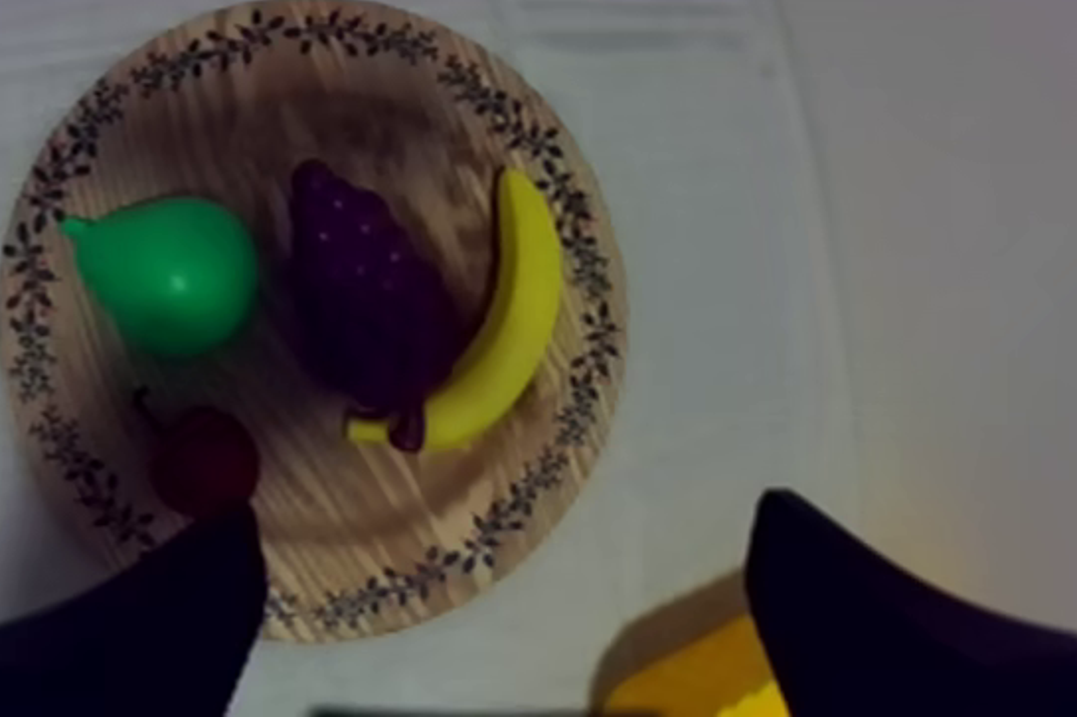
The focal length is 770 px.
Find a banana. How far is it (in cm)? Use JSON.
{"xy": [471, 401], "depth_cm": 34.1}
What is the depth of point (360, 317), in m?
0.31
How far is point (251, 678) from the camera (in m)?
0.33
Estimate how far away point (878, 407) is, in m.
0.48
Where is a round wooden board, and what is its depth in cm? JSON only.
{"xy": [291, 78], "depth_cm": 33.4}
